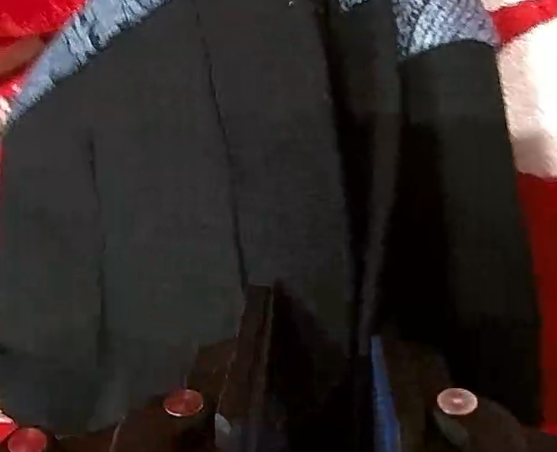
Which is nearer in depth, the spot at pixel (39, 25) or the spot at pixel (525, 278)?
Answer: The spot at pixel (525, 278).
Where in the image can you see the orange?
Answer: The camera can't see the orange from here.
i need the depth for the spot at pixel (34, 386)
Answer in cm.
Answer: 23.2 cm or so.
